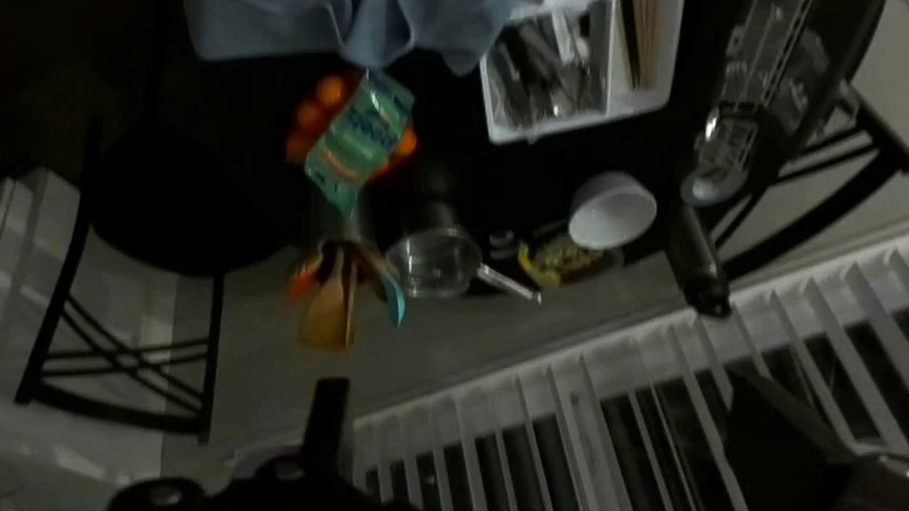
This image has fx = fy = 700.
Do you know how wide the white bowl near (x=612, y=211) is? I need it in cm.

approx. 15.5 cm

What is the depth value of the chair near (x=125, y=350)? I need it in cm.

approx. 187.4 cm

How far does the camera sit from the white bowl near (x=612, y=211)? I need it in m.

approx. 1.238 m

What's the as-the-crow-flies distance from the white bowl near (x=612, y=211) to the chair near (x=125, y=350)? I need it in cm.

approx. 132.0 cm

